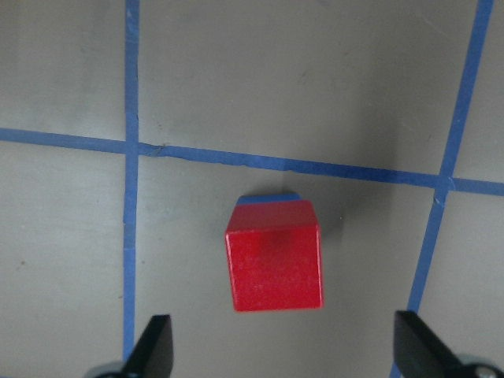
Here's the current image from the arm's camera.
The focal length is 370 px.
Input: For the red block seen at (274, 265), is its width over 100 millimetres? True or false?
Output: False
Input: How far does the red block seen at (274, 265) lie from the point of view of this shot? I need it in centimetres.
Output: About 19.2 centimetres
